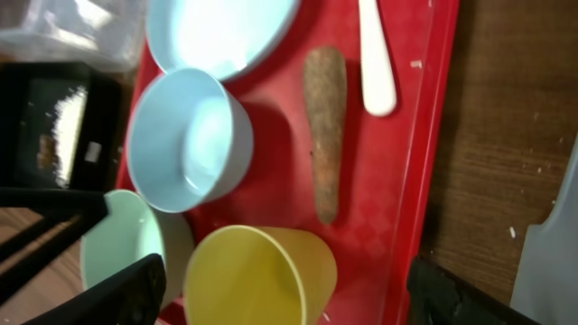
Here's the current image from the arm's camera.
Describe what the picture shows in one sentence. Colourful cups, a light blue dish, a brown stick-like object and a white utensil sit on a red tray on a wooden table, with black gripper parts in view.
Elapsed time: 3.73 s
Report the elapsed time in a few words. 3.73 seconds
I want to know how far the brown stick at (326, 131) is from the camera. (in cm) 20.1 cm
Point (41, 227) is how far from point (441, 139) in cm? 27.0 cm
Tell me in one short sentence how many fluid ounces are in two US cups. There are 16 US fluid ounces in two US cups.
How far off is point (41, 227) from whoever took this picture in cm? 19.2 cm
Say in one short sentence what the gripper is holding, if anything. The gripper does not appear to be holding anything.
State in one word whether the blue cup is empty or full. Empty
